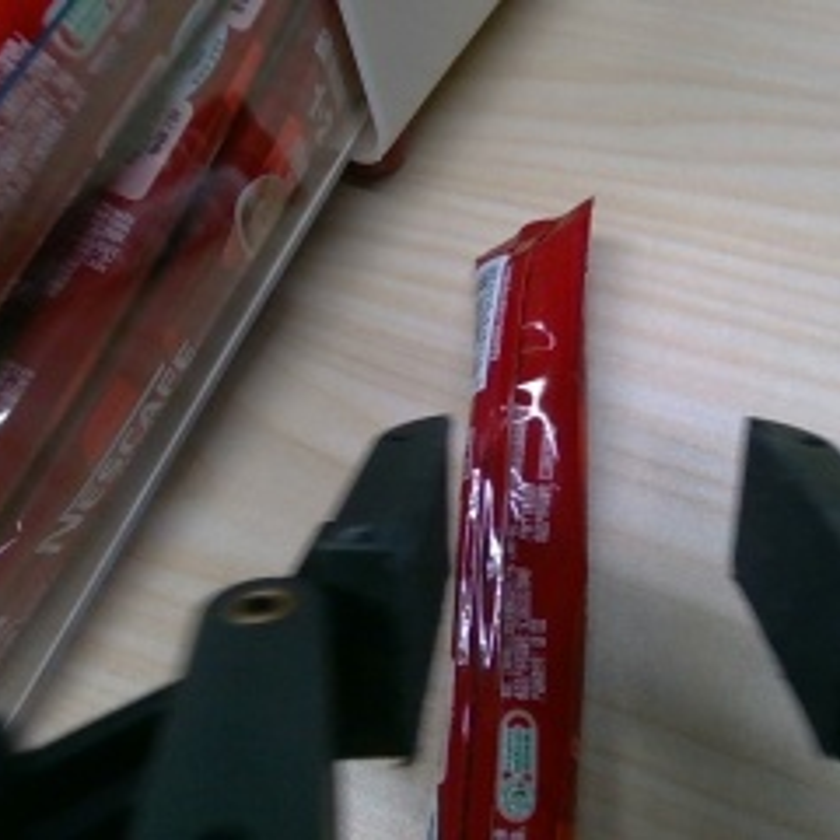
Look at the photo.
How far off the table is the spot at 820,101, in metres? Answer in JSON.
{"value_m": 0.000}
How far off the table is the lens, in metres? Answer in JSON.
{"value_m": 0.127}
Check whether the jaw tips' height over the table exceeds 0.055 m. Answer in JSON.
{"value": false}
